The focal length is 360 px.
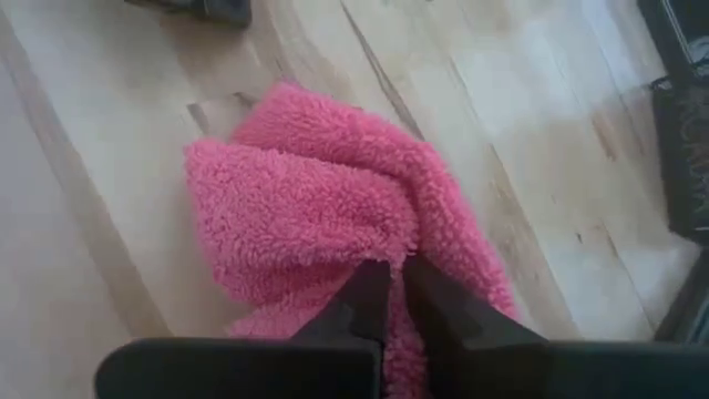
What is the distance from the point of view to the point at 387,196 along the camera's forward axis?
0.315 feet

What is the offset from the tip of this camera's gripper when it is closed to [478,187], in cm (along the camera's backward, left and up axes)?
(-12.4, -6.9, 2.8)

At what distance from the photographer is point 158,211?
5.57 inches

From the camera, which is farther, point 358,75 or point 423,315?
point 358,75

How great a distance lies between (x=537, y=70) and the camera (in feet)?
0.967

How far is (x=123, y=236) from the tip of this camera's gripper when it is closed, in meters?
0.101

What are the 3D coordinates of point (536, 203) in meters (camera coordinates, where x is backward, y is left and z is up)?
(-0.259, -0.132, -0.001)

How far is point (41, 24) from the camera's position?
13.5cm

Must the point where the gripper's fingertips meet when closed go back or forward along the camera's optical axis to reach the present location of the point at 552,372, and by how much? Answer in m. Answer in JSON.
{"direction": "back", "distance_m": 0.074}

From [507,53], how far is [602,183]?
0.466 ft

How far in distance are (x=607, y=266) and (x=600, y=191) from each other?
0.213 ft

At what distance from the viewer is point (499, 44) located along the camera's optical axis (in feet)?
0.905

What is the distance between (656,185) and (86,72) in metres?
0.469

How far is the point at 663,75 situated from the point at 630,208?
0.216m

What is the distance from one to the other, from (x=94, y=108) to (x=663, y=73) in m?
0.562

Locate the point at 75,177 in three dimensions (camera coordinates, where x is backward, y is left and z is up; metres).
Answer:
(-0.131, 0.103, 0.009)

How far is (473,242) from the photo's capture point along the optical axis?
0.304 ft

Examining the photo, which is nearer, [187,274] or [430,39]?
[187,274]

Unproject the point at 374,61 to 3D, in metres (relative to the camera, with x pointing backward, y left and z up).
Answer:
(-0.212, -0.011, 0.083)

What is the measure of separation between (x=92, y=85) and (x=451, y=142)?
188 mm

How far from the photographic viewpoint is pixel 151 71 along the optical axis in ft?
0.494

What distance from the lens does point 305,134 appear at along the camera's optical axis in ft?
0.359

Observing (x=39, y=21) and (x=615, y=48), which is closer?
(x=39, y=21)

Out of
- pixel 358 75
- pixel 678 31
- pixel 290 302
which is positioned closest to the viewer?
pixel 290 302

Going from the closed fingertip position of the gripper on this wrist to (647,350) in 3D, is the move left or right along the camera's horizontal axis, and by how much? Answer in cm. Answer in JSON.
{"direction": "right", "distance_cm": 1.8}

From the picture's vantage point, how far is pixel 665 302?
324mm

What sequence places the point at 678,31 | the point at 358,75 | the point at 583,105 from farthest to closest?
the point at 678,31, the point at 583,105, the point at 358,75
